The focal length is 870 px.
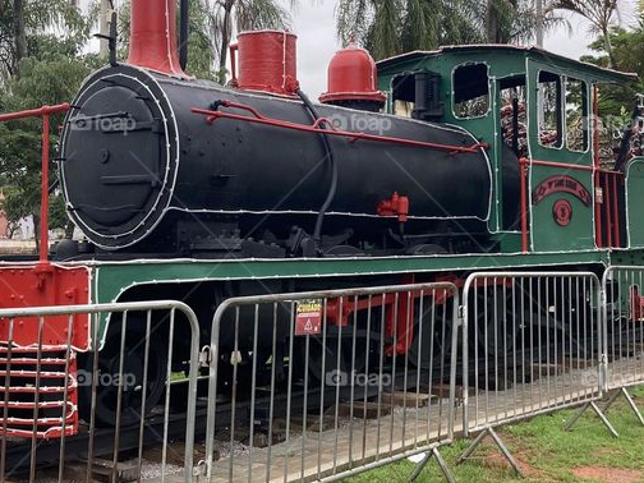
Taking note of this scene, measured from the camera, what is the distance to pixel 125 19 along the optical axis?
21058 mm

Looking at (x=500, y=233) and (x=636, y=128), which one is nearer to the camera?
(x=500, y=233)

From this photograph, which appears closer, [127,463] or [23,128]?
[127,463]

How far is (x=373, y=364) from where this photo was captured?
27.5ft

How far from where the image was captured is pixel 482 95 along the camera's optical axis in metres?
9.80

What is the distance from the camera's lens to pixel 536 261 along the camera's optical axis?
29.7ft

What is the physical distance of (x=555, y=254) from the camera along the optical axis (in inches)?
369

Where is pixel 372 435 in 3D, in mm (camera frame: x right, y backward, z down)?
(370, -6427, 1412)

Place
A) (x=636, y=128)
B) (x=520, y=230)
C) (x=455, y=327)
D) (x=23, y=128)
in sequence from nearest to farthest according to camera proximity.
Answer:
1. (x=455, y=327)
2. (x=520, y=230)
3. (x=636, y=128)
4. (x=23, y=128)

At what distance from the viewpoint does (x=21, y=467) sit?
5.44m

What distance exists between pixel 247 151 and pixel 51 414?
7.97ft

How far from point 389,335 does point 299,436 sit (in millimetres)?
1991

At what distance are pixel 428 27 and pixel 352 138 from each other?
16.4 metres

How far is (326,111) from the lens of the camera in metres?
7.66

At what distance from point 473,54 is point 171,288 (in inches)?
196

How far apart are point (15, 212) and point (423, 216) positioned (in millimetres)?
12529

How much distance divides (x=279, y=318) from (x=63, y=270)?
2026mm

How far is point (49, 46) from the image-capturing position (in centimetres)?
2009

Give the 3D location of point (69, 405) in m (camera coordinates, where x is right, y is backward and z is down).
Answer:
(-1.40, -4.89, 0.91)

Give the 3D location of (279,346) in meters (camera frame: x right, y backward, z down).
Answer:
(-0.36, -7.31, 0.88)

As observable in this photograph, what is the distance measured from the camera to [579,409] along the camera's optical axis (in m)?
7.29

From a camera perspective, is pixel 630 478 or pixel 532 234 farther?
pixel 532 234

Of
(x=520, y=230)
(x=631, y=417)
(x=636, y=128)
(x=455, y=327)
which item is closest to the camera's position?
(x=455, y=327)
